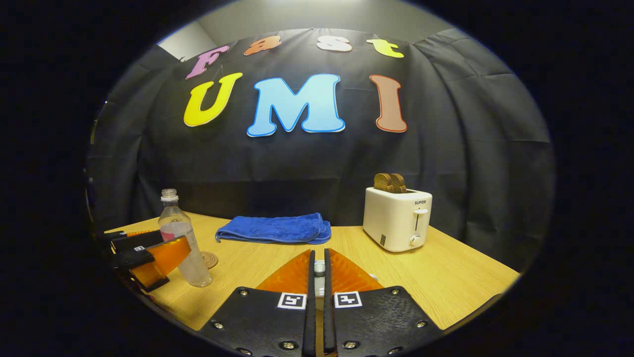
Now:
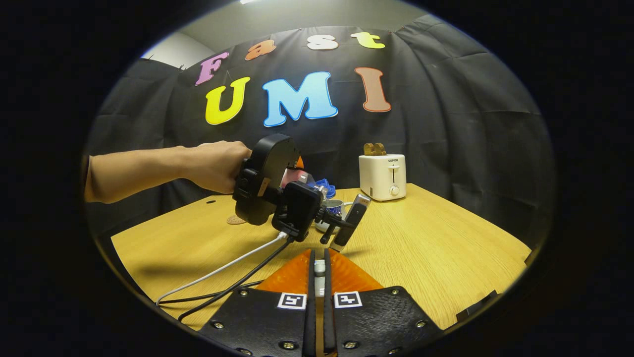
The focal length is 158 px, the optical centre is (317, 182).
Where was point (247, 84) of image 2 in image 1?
[238, 80]
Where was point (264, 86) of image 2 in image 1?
[257, 85]
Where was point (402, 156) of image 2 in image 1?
[429, 196]
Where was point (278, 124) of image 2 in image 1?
[264, 135]
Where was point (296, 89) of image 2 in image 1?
[295, 92]
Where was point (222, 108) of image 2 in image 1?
[203, 107]
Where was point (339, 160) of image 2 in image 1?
[338, 191]
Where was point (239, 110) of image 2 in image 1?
[221, 112]
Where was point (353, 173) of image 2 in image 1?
[355, 209]
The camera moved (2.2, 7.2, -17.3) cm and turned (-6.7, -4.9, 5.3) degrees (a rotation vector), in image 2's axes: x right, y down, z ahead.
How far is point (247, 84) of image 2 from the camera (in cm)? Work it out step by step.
Match in image 1: (238, 80)
Lens distortion: too large to triangulate
Depth by eye ≈ 63.3 cm
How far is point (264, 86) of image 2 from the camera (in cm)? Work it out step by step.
Match in image 1: (257, 85)
Lens distortion: too large to triangulate
Depth by eye ≈ 63.9 cm
